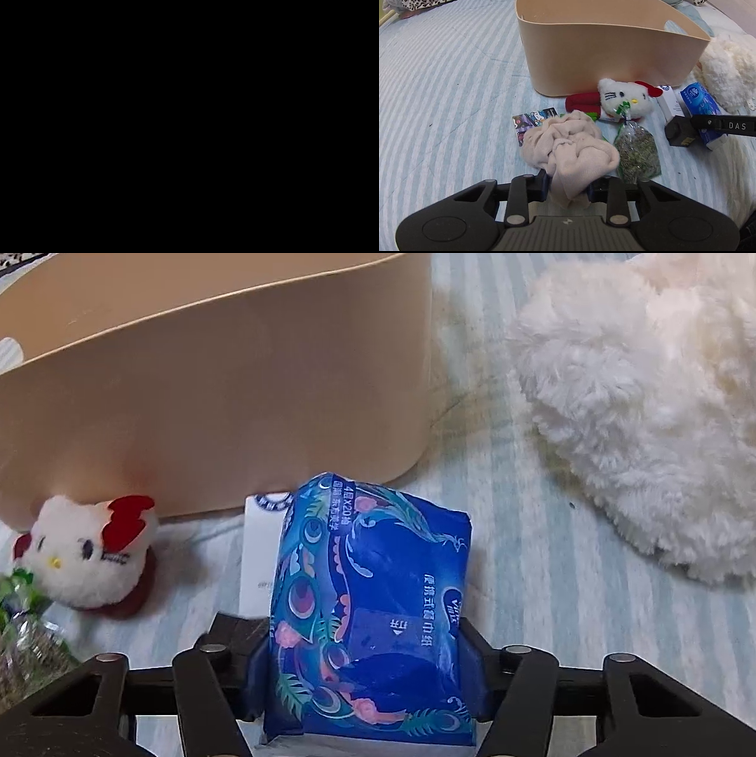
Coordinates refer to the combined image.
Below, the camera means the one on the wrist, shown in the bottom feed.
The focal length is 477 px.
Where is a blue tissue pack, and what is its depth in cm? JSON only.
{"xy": [369, 601], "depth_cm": 12.4}
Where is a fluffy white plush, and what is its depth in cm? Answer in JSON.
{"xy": [687, 417], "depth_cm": 14.5}
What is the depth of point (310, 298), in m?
0.138
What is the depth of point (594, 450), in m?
0.173
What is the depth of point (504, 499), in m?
0.218
